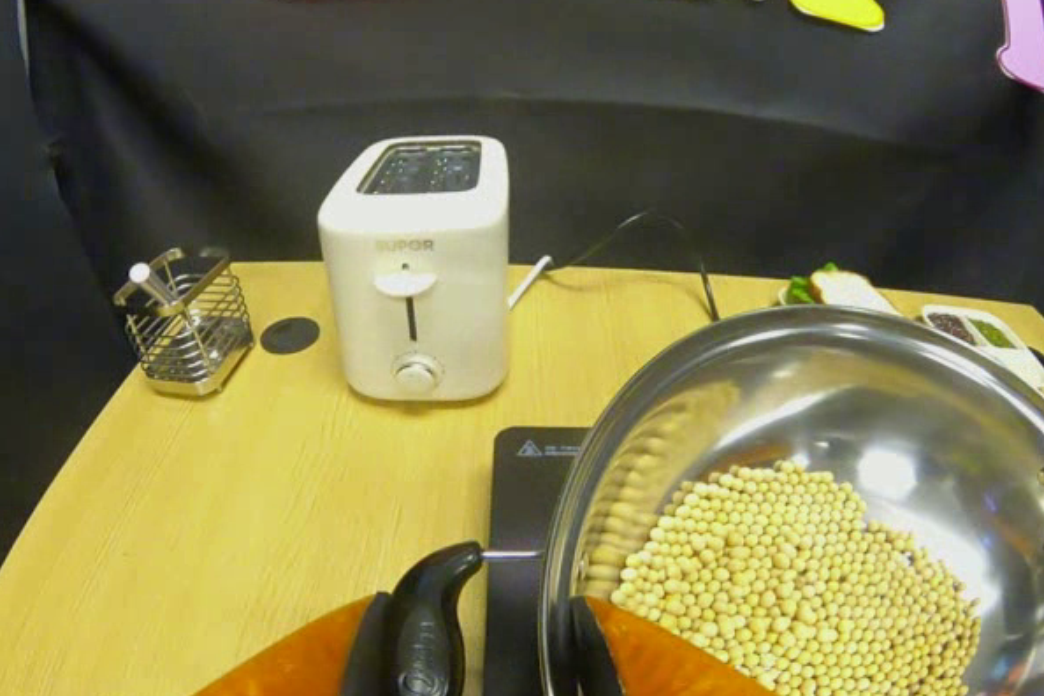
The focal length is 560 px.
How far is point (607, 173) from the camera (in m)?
0.593
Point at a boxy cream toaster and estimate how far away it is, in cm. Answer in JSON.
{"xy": [412, 220], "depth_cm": 32.6}
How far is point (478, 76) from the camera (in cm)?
52.4
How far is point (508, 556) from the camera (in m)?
0.251
